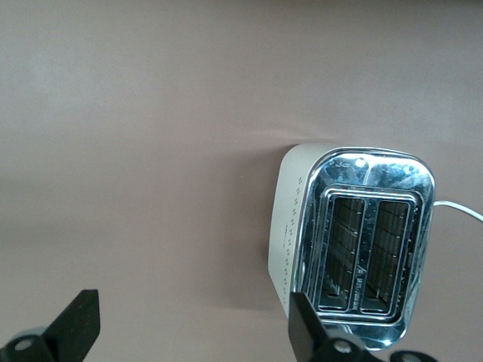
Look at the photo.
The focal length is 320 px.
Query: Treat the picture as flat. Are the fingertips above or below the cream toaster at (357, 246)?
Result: below
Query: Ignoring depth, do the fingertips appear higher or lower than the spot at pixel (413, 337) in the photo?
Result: higher
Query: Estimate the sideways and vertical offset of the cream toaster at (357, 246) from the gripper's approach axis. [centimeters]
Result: right by 17.8 centimeters, then down by 4.2 centimeters
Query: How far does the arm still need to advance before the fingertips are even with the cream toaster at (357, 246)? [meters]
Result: ~0.212 meters
